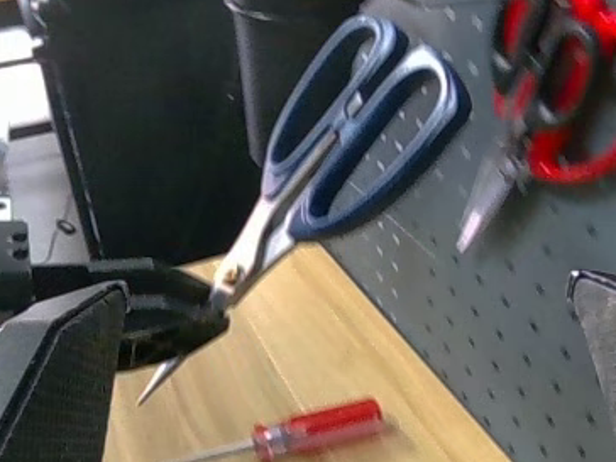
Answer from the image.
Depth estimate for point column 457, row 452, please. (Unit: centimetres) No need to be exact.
41 cm
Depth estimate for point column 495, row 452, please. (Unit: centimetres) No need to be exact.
41 cm
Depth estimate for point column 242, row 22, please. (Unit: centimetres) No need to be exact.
36 cm
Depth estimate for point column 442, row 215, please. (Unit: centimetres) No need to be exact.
41 cm
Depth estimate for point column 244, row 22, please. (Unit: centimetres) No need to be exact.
35 cm
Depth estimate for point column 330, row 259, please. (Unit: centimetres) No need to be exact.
60 cm
